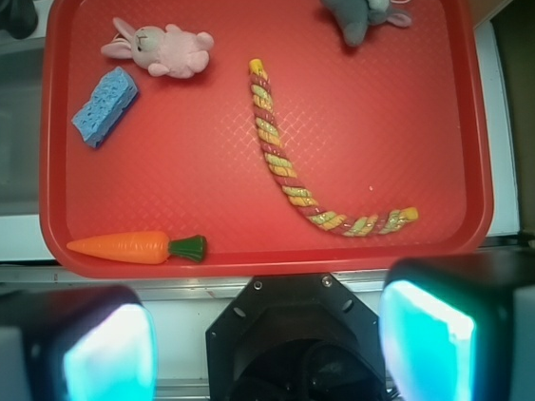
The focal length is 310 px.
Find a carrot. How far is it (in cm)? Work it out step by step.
Location: (133, 247)
Edge pixels: (136, 232), (136, 262)
Span in pixels = 262 - 232 = 30 px
True span: about 2.5 cm
Depth = focal length * true span / span in pixels = 310 * 2.5 / 30 = 25.8 cm
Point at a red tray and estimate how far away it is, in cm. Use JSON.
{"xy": [410, 94], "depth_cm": 28.6}
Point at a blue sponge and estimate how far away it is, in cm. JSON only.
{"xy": [105, 106], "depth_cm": 26.8}
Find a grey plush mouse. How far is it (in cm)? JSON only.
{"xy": [363, 7], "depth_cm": 26.6}
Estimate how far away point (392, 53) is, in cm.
28.9
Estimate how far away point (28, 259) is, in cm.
27.4
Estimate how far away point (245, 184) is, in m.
0.279
